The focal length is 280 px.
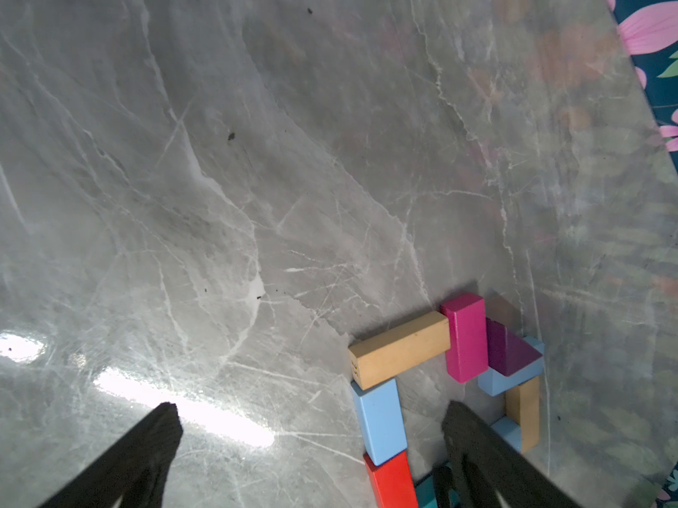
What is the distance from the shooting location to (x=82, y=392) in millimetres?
136

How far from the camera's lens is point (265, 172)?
155mm

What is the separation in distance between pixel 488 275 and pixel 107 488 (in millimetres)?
254

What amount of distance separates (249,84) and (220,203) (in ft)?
0.20

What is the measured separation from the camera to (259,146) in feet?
0.50

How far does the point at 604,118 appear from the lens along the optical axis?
267mm

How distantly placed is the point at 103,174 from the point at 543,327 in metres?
0.36

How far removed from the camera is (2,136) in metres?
0.11

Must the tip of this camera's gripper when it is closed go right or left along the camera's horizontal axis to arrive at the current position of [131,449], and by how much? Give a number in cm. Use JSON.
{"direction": "left", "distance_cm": 4.6}

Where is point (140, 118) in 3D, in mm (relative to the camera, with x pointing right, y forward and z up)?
(-94, 128, 60)

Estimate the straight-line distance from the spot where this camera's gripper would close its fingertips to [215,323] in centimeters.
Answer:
9.1

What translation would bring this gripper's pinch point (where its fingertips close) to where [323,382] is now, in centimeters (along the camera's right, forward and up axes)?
(-0.5, 10.0, -3.1)

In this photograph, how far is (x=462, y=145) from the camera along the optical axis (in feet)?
0.68

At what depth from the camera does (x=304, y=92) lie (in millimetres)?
157

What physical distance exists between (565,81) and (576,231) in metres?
0.12

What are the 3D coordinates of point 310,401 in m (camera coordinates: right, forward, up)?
(-0.020, 0.193, -0.095)

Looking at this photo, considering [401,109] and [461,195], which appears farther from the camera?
[461,195]

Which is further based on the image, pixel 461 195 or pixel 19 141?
pixel 461 195

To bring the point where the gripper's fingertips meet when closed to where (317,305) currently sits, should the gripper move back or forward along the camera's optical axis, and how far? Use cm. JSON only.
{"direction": "forward", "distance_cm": 8.8}

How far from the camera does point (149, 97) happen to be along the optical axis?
0.419 feet

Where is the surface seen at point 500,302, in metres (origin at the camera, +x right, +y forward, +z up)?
(0.137, 0.254, -0.039)

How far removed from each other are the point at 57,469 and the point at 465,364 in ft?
0.86

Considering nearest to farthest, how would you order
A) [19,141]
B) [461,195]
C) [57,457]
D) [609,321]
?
[19,141]
[57,457]
[461,195]
[609,321]

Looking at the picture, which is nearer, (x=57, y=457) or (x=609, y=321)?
(x=57, y=457)

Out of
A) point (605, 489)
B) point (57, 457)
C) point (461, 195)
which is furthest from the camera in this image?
point (605, 489)

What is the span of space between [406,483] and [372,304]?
14.1 centimetres

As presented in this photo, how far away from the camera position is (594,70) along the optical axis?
25.0cm
